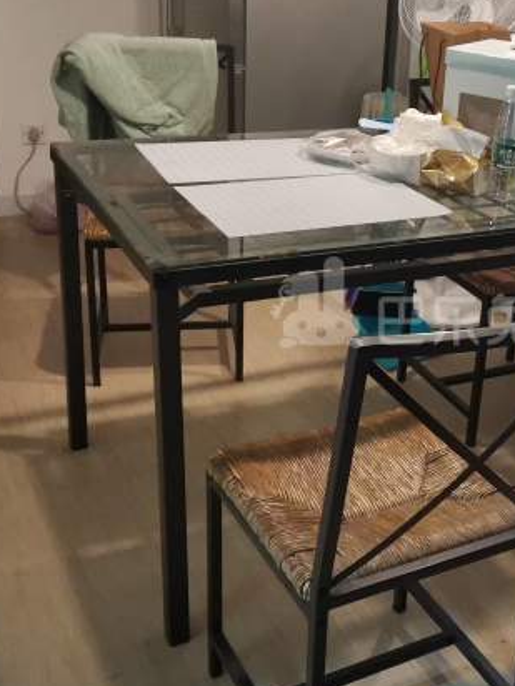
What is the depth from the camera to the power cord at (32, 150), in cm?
376.4
